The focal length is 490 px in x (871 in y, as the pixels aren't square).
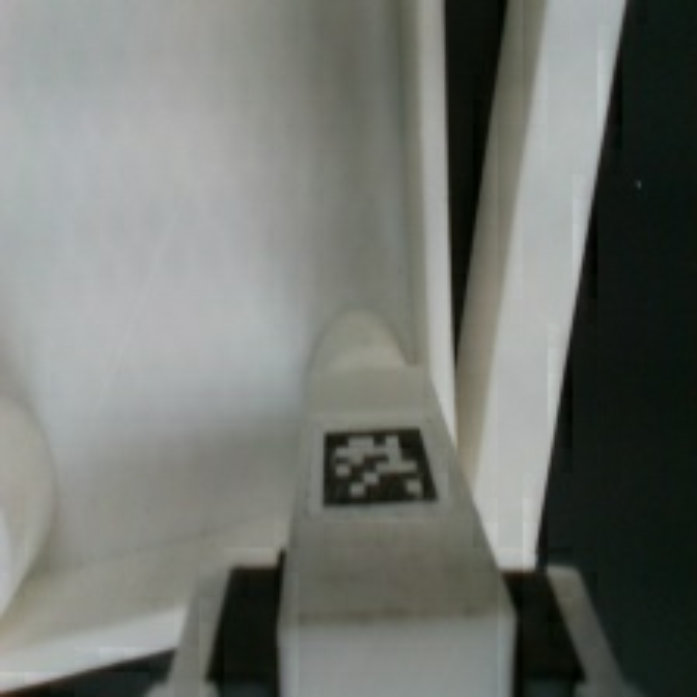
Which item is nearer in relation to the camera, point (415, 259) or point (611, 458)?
point (415, 259)

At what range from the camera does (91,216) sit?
0.486ft

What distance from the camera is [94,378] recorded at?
154mm

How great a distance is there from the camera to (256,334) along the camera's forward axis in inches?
6.13

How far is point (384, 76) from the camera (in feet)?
0.484

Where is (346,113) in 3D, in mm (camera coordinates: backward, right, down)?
(-149, -2, -39)

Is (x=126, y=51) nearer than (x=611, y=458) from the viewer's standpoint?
Yes

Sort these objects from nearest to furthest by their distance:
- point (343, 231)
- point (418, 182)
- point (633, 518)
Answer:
point (418, 182) → point (343, 231) → point (633, 518)

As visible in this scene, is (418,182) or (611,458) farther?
(611,458)

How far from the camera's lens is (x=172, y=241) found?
15.0 cm

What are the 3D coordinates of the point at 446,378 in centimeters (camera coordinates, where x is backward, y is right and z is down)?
(-13.4, 2.6, 0.5)

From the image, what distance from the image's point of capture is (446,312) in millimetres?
132

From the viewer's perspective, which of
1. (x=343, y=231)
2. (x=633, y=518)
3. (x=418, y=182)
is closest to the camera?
(x=418, y=182)

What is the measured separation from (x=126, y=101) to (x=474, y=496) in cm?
12.0

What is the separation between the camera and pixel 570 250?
0.132m

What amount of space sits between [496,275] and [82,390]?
0.128m

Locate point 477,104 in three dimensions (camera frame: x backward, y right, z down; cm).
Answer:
(-15.3, 3.9, -4.2)

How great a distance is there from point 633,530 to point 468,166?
96 millimetres

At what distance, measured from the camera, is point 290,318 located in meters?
0.156

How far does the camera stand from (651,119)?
158mm

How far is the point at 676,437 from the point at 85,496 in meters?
0.200

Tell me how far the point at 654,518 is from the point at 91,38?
0.205m

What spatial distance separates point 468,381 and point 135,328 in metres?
0.103
